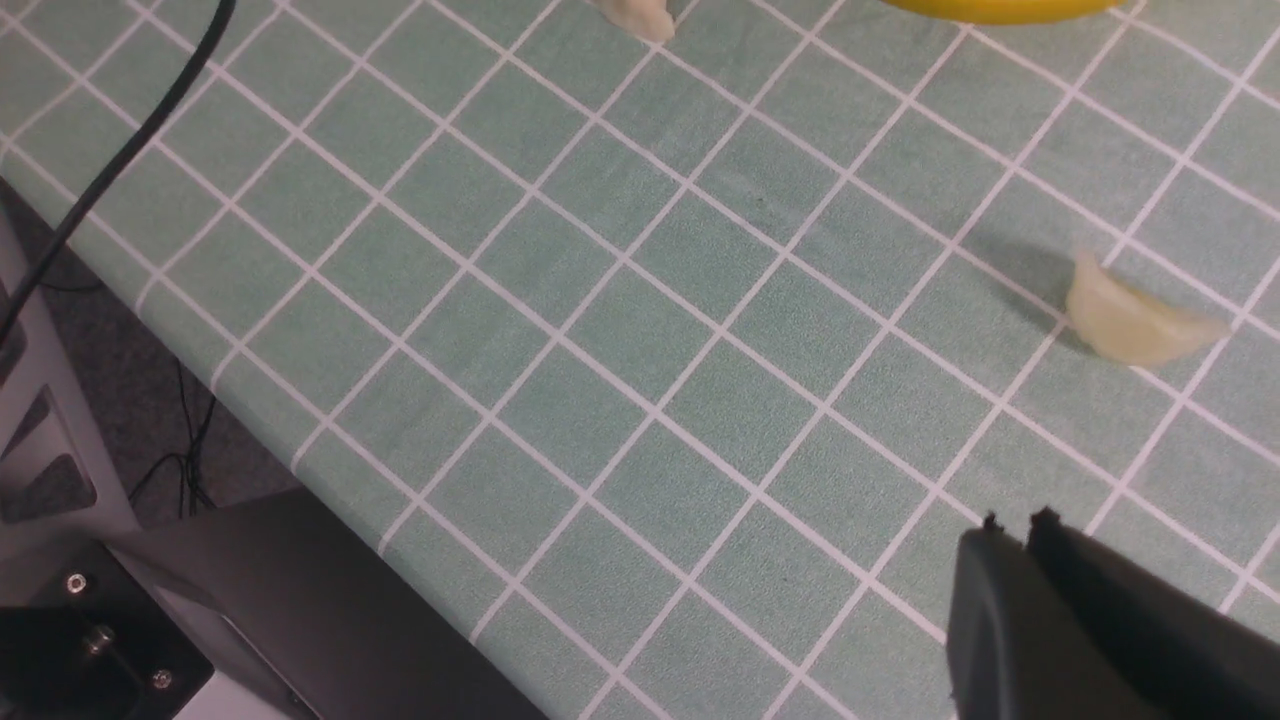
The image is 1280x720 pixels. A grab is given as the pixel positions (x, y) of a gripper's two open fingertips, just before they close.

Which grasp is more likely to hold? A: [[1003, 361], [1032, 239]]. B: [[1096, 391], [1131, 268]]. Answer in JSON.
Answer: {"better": "B", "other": "slips"}

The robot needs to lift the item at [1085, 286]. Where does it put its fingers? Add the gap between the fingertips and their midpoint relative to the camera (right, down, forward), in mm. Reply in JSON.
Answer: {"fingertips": [[1115, 394], [1145, 275]], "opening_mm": 46, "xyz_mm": [167, -15, 324]}

